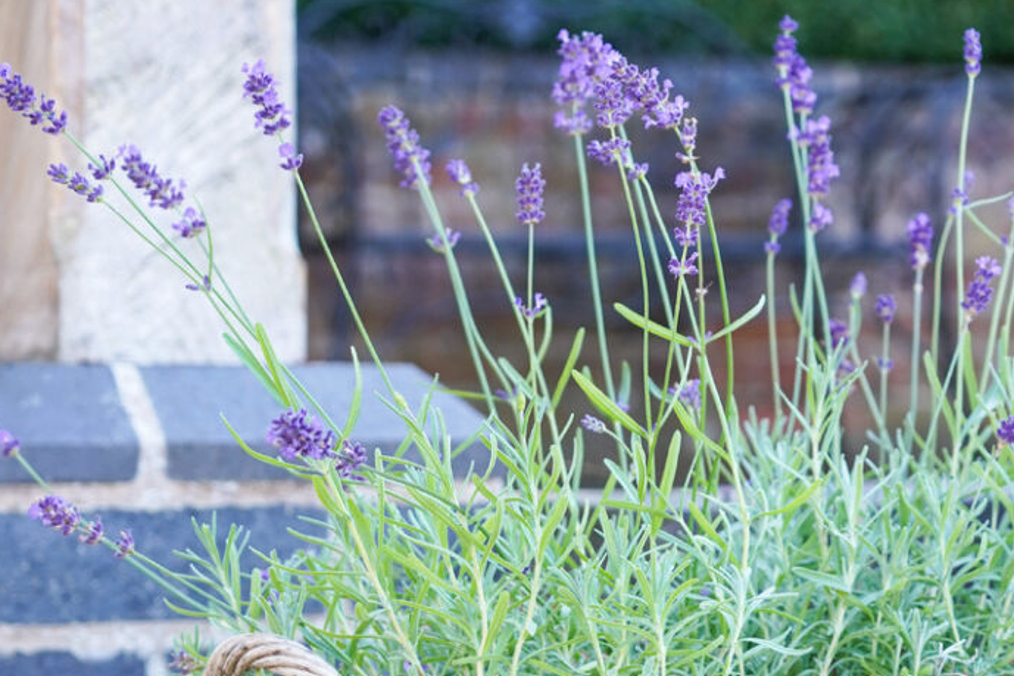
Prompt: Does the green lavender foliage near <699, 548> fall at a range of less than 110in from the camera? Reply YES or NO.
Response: YES

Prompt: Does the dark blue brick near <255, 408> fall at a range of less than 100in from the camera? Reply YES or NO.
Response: YES

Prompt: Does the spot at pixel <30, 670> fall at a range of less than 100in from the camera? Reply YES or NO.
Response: YES

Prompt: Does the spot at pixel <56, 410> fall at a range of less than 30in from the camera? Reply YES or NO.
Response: NO

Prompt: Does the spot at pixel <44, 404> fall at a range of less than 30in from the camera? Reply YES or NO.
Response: NO

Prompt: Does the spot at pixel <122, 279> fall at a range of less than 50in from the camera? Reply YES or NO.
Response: NO

